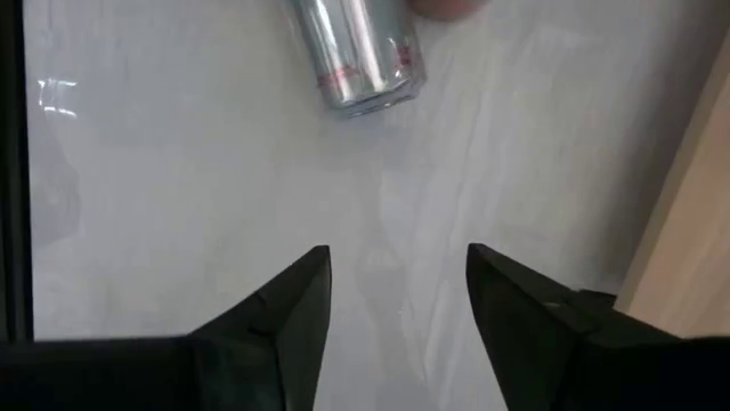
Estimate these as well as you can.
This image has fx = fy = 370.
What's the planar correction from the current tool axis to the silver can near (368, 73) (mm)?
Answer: Move 8mm to the left and 53mm up.
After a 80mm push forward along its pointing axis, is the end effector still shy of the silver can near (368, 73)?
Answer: yes
